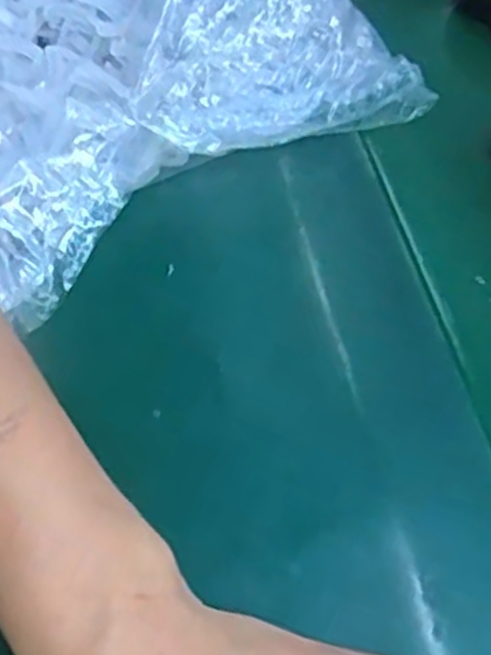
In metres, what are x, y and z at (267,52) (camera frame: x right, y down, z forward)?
(0.012, -0.154, 0.436)

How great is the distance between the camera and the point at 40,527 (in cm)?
25.7

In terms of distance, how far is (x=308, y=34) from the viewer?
1.443 ft

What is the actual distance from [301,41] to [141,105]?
10.4 centimetres

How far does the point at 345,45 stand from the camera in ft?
1.439

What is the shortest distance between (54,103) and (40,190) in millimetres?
59

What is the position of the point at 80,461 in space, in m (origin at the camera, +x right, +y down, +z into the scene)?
(-0.058, 0.047, 0.282)

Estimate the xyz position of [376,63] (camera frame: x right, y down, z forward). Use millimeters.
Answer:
(76, -153, 451)

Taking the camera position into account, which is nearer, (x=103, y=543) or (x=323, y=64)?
(x=103, y=543)

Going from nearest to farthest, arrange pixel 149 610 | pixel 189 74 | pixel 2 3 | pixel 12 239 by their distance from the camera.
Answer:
pixel 149 610 < pixel 12 239 < pixel 189 74 < pixel 2 3

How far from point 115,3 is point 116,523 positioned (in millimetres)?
335

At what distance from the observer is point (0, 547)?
25.9 centimetres

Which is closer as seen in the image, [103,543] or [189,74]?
[103,543]

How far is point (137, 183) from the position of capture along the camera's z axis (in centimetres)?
41.1

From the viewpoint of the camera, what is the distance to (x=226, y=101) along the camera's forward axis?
1.381 feet

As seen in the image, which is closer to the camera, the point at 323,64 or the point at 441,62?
the point at 323,64

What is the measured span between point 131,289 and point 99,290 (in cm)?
1.6

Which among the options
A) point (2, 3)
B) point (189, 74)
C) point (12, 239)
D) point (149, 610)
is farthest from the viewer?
point (2, 3)

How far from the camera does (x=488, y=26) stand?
19.68 inches

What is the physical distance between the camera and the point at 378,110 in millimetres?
445

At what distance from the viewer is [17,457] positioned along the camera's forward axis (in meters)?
0.267

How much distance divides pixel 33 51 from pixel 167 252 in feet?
0.502

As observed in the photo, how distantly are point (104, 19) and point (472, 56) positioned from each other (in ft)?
0.763
